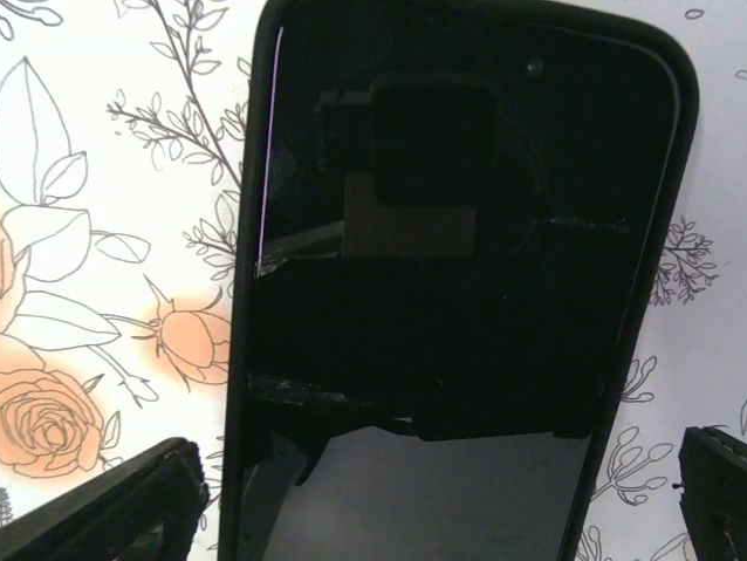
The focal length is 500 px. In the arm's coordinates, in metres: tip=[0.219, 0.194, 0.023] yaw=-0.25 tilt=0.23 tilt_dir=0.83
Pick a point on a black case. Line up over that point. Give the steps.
Black case: at (600, 25)
Going straight down, the gripper lands at: (437, 418)
Gap right in the image ≈ 0.031 m
Gap up in the image ≈ 0.079 m
Image right, in the arm's axes = (cos(yaw), sin(yaw)) = (cos(-0.25), sin(-0.25)) = (0.969, -0.247)
Image up, in the arm's axes = (-sin(yaw), cos(yaw)) = (0.247, 0.969)
Move = gap right * image right + gap up * image up = 0.031 * (0.969, -0.247) + 0.079 * (0.247, 0.969) = (0.050, 0.069) m
Target = tip + move = (0.219, 0.194) + (0.050, 0.069) = (0.269, 0.263) m
Distance to move = sqrt(0.050^2 + 0.069^2) = 0.085 m
Lined up already (within 0.02 m)? 0.085 >= 0.02, so no
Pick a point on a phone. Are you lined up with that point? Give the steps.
Phone: at (472, 127)
Going straight down, the gripper lands at: (437, 418)
Gap right in the image ≈ 0.007 m
Gap up in the image ≈ 0.062 m
Image right, in the arm's axes = (cos(yaw), sin(yaw)) = (cos(-0.25), sin(-0.25)) = (0.969, -0.247)
Image up, in the arm's axes = (-sin(yaw), cos(yaw)) = (0.247, 0.969)
Move = gap right * image right + gap up * image up = 0.007 * (0.969, -0.247) + 0.062 * (0.247, 0.969) = (0.022, 0.058) m
Target = tip + move = (0.219, 0.194) + (0.022, 0.058) = (0.241, 0.252) m
Distance to move = sqrt(0.022^2 + 0.058^2) = 0.062 m
Lined up (within 0.02 m)? 0.062 >= 0.02, so no
